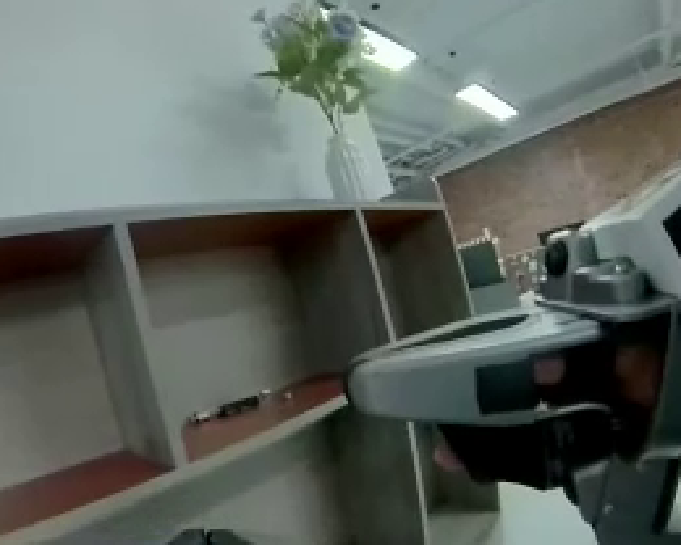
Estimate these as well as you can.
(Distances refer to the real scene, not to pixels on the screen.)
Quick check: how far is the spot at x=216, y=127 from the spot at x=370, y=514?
About 0.622 m

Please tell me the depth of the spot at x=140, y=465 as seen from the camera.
About 0.282 m

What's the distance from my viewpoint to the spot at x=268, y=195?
About 0.610 m

